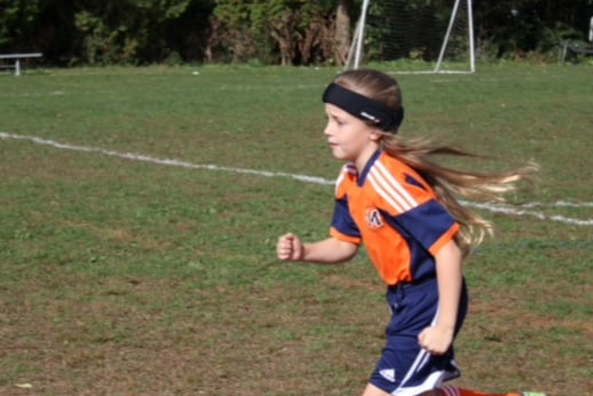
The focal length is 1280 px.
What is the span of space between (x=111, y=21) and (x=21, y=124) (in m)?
20.5

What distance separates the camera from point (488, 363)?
629 centimetres

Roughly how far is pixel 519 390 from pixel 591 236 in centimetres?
386

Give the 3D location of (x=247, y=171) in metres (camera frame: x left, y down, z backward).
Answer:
(0.49, -0.27, -12.88)

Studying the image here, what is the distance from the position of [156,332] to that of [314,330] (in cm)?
85

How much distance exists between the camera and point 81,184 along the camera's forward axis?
11961mm

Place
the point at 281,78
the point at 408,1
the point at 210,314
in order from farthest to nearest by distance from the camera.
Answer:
the point at 408,1 → the point at 281,78 → the point at 210,314

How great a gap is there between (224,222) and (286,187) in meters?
1.88

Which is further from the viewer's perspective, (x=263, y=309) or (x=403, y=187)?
(x=263, y=309)

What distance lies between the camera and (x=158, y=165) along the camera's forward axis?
13303 mm

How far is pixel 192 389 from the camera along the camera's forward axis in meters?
5.83

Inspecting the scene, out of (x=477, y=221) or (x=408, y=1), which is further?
(x=408, y=1)

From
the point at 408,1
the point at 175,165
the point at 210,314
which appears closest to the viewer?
the point at 210,314

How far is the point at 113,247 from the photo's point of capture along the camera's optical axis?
29.6 feet

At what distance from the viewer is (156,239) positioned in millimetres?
9336

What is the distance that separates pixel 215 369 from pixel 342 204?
1795 mm

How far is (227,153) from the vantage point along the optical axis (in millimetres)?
14287

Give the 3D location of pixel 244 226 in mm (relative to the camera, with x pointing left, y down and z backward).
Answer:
(402, 216, -9888)

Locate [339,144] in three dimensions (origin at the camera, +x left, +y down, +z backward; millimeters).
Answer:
(-145, -180, -4350)

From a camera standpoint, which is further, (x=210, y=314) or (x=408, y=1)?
(x=408, y=1)

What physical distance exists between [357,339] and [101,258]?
2.55 m

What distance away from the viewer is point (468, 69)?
32.4 metres

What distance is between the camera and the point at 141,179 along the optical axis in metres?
12.3
